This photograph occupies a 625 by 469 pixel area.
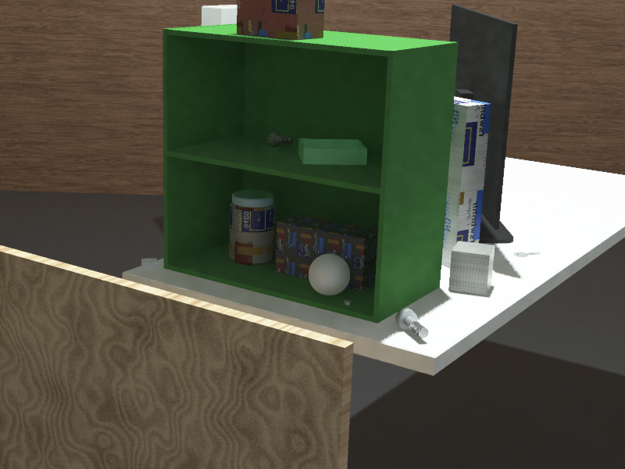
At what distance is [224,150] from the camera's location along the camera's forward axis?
66.58 inches

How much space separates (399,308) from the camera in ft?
5.151

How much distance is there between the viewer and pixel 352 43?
58.89 inches

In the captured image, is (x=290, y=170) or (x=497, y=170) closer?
(x=290, y=170)

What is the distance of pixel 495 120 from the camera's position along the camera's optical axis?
1771 mm

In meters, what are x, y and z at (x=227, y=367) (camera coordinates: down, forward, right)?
(0.167, 1.253, -0.106)

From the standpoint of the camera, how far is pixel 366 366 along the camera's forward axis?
3069 mm

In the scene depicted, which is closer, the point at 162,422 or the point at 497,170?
the point at 162,422

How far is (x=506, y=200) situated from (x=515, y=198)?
30mm

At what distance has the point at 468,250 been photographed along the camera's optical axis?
165.4 cm

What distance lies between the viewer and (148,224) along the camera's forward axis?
4512 mm

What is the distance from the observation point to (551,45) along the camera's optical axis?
4.900 meters

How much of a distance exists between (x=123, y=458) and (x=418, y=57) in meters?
0.714

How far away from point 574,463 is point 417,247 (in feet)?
3.937

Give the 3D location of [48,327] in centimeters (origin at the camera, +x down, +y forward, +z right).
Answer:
(13.2, 142.7, -37.7)

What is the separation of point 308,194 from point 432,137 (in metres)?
0.316

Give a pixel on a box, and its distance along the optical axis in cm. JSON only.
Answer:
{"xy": [323, 240], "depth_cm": 164.2}

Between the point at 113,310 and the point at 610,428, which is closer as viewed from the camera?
the point at 113,310

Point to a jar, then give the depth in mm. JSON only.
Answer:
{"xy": [251, 227], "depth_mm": 1712}
